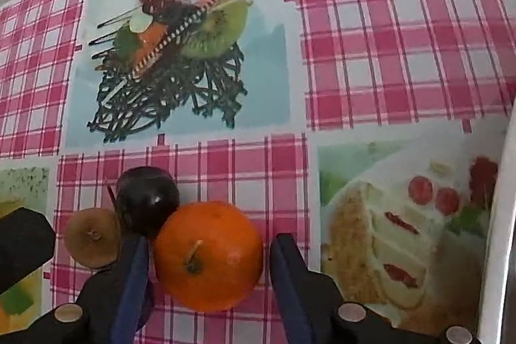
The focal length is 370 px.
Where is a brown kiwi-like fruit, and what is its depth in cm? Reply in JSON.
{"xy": [92, 233], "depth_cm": 13.5}
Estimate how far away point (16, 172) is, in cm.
19.4
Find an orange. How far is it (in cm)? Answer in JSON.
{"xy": [209, 261], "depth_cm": 11.3}
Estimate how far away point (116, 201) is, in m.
0.136
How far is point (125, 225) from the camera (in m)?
0.137
